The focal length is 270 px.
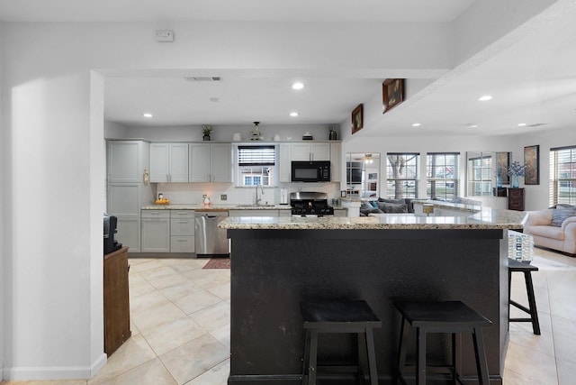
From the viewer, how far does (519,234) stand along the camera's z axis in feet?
9.14

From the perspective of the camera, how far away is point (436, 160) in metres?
6.83

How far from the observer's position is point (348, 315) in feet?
4.74

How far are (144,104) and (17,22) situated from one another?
6.90ft

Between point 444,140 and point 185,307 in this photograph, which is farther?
point 444,140

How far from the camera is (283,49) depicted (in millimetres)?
1956

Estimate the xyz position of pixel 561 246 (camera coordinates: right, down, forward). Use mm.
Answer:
(4873, 963, 4898)

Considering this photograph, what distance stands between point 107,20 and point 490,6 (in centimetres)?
246

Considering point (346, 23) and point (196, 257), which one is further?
point (196, 257)

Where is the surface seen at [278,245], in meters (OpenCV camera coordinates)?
(-0.06, 0.35, 1.80)

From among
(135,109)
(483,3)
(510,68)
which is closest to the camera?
(483,3)

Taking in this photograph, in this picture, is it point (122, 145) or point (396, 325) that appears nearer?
point (396, 325)

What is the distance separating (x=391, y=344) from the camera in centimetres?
180

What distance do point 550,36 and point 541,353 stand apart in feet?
8.03

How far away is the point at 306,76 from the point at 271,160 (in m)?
3.42

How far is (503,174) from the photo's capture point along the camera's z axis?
680 centimetres

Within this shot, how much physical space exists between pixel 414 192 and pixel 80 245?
22.1ft

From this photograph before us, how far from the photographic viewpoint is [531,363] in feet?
6.70

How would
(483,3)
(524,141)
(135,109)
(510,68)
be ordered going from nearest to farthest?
1. (483,3)
2. (510,68)
3. (135,109)
4. (524,141)

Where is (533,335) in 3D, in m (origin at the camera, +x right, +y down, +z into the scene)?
(2.16, 1.26, 2.41)

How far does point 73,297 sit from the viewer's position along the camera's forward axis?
190cm

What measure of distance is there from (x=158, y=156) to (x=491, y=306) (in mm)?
5269

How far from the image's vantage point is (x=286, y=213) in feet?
16.5
